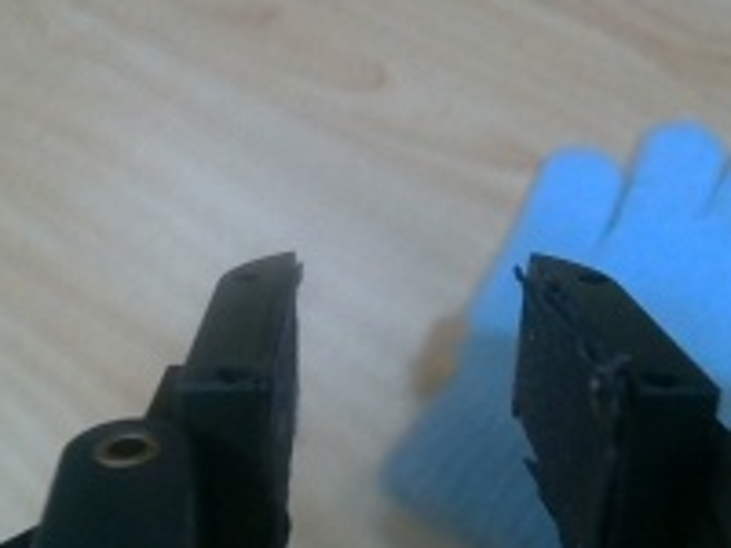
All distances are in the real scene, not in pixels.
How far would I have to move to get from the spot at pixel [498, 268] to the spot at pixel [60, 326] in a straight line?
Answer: about 10.5 cm
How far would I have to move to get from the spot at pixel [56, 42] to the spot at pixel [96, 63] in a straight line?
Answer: about 1.7 cm
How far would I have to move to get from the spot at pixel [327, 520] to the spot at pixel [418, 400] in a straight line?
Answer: about 3.3 cm
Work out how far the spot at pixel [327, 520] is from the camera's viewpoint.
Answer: about 16.4 cm
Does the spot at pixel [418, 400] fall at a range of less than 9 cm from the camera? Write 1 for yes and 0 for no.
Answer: 0
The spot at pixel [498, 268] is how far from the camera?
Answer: about 18.7 cm
